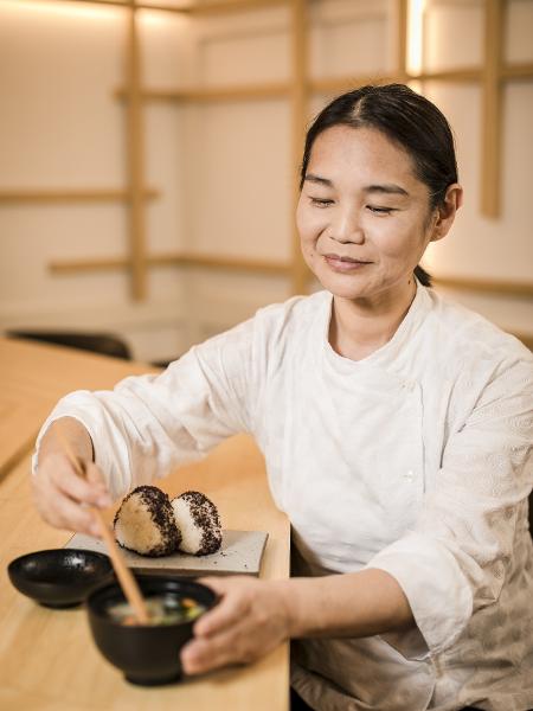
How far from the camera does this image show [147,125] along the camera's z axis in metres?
5.62

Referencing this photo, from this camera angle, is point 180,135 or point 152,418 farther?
point 180,135

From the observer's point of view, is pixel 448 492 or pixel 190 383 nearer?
pixel 448 492

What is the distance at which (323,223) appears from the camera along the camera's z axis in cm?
159

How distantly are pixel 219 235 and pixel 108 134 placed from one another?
34.6 inches

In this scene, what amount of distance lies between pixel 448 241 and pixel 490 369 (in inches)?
117

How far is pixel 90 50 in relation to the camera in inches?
209

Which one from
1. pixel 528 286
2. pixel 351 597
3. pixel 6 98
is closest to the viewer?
pixel 351 597

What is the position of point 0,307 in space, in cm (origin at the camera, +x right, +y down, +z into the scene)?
(-147, -27, 520)

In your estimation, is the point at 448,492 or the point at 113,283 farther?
the point at 113,283

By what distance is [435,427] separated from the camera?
63.2 inches

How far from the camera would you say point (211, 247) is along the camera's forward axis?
5801 mm

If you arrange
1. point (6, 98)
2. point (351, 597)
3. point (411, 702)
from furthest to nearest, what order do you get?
point (6, 98)
point (411, 702)
point (351, 597)

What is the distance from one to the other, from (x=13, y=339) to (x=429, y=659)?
2.61 m

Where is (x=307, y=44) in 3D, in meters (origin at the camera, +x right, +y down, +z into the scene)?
(0.22, -1.65, 4.98)

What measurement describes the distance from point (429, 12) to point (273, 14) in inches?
42.5

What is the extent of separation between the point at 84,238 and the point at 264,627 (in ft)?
15.0

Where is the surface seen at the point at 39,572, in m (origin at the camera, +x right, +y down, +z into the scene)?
(-0.32, 0.31, 1.34)

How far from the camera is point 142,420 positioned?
1.76 m

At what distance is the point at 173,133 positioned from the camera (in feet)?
18.9

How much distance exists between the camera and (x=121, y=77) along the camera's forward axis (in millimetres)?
5449

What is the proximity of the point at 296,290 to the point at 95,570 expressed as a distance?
12.8 feet

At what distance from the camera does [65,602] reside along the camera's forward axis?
1285mm
